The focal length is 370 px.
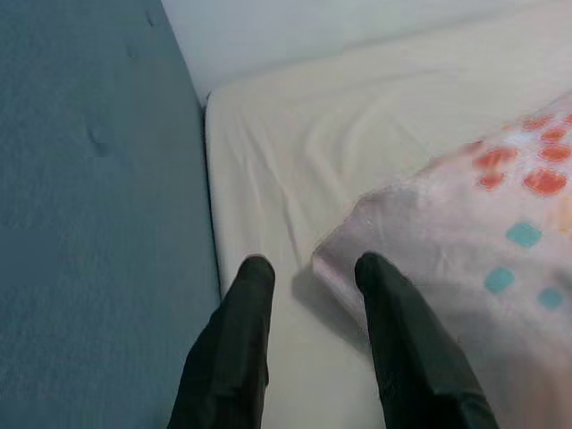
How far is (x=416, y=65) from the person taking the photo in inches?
32.76

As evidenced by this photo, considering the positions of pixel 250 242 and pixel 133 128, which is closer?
pixel 133 128

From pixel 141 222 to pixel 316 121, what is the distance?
53.3 cm

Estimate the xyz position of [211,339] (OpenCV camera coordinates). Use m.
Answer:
(-0.015, 0.024, 0.070)

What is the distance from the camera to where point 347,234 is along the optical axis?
0.418m

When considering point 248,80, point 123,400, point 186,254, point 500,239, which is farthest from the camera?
point 248,80

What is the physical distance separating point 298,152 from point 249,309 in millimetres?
640

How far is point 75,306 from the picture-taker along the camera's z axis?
0.609 feet

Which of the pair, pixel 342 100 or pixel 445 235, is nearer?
pixel 445 235

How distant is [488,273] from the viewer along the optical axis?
0.309 meters

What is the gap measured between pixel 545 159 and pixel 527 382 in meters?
0.220

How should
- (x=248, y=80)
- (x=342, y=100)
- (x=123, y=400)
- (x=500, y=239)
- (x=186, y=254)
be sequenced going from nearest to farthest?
1. (x=123, y=400)
2. (x=500, y=239)
3. (x=186, y=254)
4. (x=342, y=100)
5. (x=248, y=80)

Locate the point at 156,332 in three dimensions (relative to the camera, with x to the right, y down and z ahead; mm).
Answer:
(-99, 91, 274)

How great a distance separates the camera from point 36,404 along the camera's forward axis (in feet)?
0.476

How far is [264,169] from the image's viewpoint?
27.21 inches

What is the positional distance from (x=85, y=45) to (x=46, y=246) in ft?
0.649

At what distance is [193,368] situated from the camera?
6.6 cm

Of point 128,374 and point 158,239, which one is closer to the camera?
point 128,374

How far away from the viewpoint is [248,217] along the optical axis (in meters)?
0.614

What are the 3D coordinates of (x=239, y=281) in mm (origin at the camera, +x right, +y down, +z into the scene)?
(-13, 18, 96)

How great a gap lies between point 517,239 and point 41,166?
1.163ft

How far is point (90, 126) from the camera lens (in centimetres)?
26.2

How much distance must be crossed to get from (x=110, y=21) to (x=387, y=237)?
0.365m
